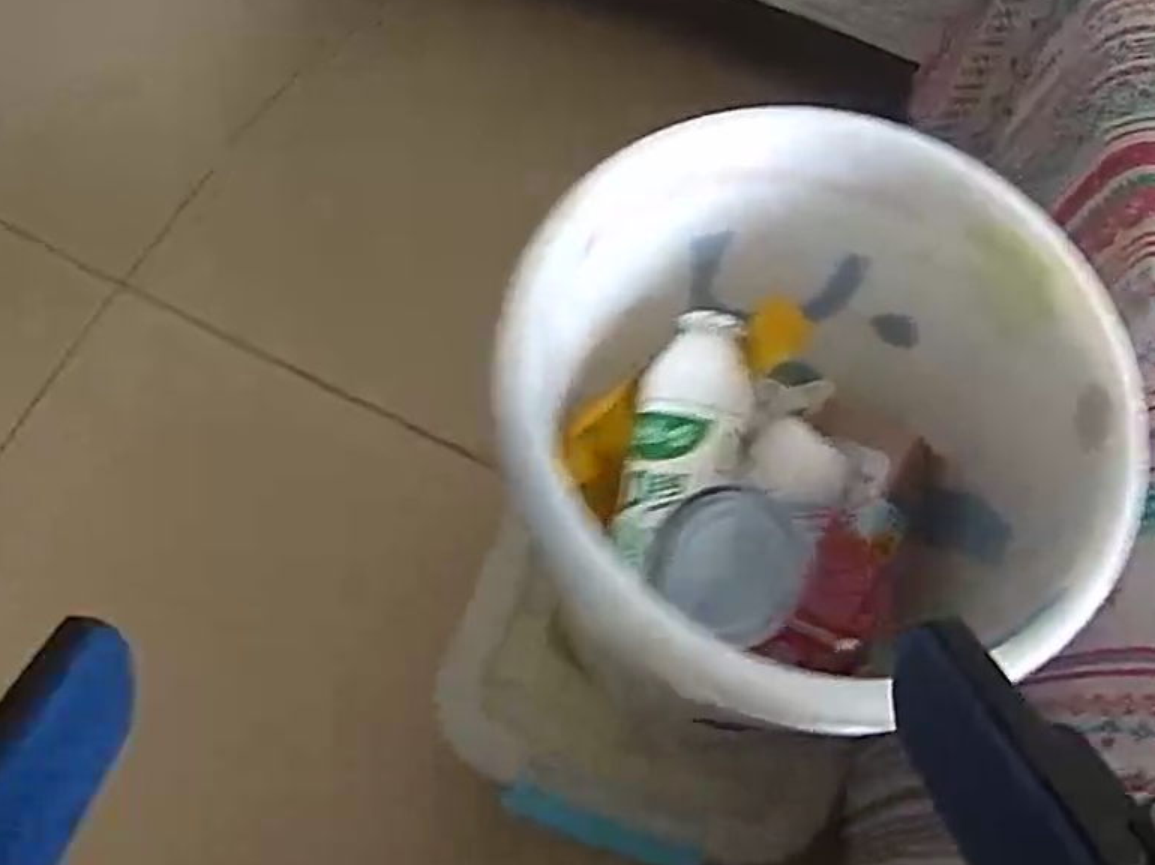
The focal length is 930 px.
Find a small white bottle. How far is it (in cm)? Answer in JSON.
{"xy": [695, 405], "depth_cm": 29.8}
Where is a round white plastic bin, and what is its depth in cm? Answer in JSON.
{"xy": [962, 317], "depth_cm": 29.4}
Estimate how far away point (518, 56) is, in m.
0.710
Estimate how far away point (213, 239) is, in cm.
62.0
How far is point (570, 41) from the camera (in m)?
0.720
